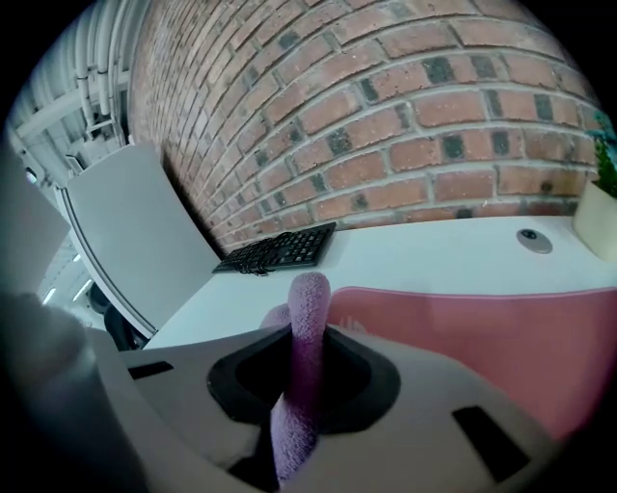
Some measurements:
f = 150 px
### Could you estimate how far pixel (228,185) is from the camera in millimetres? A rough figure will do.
Approx. 430 millimeters

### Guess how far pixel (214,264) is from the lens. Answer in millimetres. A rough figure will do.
Approx. 711 millimeters

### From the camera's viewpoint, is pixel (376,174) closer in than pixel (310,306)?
No

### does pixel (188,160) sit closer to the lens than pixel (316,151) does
No

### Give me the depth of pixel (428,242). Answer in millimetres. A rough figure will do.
Approx. 172 millimeters

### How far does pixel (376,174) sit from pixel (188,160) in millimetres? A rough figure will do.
Approx. 716 millimeters

